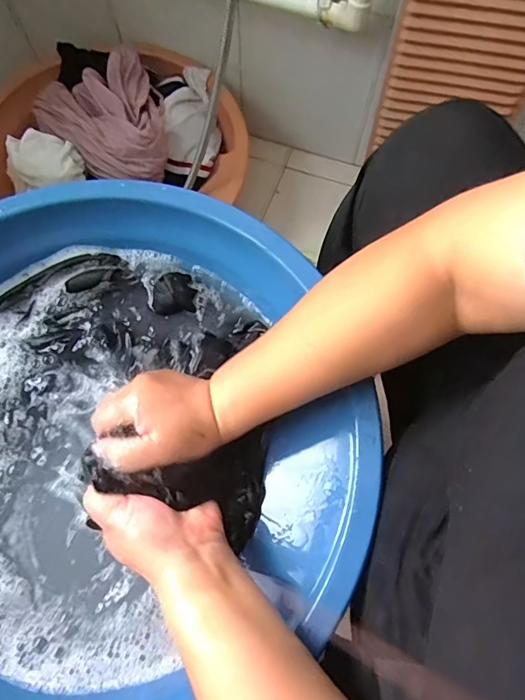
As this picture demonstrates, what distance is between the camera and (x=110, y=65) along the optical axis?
82.9 cm

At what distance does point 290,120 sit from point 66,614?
90.2 cm

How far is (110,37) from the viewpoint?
0.909 metres

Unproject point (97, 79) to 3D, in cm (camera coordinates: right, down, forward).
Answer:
(-27.6, -45.1, 78.4)

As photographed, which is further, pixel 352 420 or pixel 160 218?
pixel 160 218

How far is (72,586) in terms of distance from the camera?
1.351ft

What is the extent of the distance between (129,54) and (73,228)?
53.2 cm

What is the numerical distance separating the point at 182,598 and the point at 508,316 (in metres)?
0.269

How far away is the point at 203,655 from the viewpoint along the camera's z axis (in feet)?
0.935

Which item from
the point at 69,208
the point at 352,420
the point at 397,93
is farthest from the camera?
the point at 397,93

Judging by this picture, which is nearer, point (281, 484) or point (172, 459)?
point (172, 459)

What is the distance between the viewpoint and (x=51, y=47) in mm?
925

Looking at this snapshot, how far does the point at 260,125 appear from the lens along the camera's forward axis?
973mm

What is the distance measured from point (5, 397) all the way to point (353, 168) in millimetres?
802

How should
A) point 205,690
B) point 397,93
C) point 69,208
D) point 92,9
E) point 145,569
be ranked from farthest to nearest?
point 92,9 > point 397,93 > point 69,208 > point 145,569 > point 205,690

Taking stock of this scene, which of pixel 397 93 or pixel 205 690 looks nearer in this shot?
pixel 205 690

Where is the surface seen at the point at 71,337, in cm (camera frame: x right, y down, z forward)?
(-19.7, -1.3, 48.6)

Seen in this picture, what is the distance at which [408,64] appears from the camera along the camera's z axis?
2.091 feet

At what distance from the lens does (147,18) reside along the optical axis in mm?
857

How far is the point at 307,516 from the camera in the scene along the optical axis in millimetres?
374

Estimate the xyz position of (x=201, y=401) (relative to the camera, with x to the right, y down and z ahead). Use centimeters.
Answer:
(-4.6, 3.9, 35.6)

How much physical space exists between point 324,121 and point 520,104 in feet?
1.245

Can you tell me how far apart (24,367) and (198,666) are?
12.86 inches
